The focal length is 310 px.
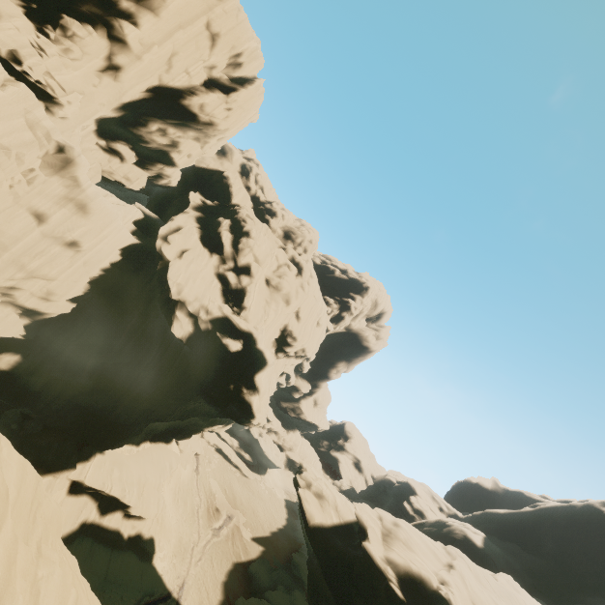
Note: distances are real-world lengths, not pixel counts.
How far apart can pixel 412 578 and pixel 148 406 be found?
24.3 meters

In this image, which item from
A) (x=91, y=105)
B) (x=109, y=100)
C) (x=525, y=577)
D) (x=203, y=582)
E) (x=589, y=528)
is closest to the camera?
(x=91, y=105)

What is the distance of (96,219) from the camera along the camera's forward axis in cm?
2420

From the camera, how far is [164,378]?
28.0 metres

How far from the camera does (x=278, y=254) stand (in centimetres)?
4355

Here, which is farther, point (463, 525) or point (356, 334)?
point (356, 334)

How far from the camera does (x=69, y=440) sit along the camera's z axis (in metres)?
27.6

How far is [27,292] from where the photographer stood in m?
22.4

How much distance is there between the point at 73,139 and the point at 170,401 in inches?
909

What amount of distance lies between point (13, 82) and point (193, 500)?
4709 centimetres

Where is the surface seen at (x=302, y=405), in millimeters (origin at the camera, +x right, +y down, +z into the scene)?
(102, 26068, 77933)

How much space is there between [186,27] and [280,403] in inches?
2781

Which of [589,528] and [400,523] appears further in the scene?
[589,528]

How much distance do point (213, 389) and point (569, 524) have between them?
5488 centimetres

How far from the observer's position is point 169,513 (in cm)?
3764

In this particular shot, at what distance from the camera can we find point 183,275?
30.1m

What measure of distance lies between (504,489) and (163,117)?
88.8 meters

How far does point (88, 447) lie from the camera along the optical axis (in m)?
29.4

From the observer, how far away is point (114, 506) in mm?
29469

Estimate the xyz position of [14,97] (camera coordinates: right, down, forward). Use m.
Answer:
(-16.96, -12.10, 18.25)

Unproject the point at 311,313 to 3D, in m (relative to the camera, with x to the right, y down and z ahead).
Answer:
(1.29, 1.60, 43.87)

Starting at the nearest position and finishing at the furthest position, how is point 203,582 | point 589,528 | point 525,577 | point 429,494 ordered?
point 203,582 → point 525,577 → point 589,528 → point 429,494

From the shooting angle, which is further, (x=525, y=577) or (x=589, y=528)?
(x=589, y=528)
